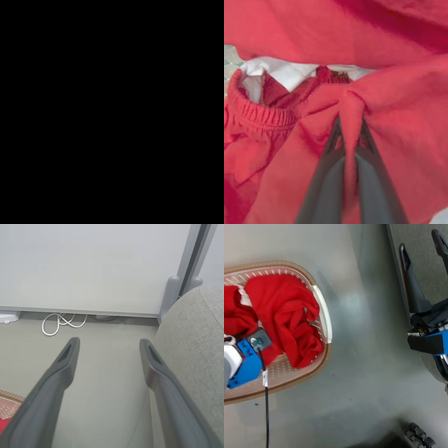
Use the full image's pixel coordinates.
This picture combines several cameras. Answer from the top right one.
### Along the viewing direction, how far away is the elastic waistband at (264, 115)?
A: 146 mm
B: 229 mm
C: 93 mm
D: 360 mm
A

### From the camera's point of view, is point (264, 124) more than 110 mm away?
A: No
B: Yes
B

### Point (286, 69) — depth?
A: 250 mm
B: 150 mm
B

### Checking: how far is point (275, 64) from my camera right now?
A: 676 mm
B: 151 mm
C: 319 mm
B

### Estimate the distance from the camera to point (256, 161).
A: 258 mm
B: 154 mm
C: 727 mm
D: 433 mm
B

